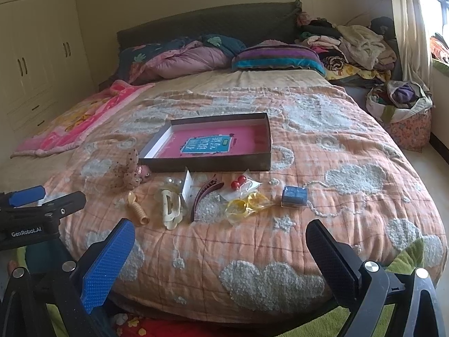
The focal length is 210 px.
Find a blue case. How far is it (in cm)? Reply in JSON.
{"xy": [294, 196], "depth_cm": 32.3}
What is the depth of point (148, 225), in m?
0.35
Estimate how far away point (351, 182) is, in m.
0.36
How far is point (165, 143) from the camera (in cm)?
58.6
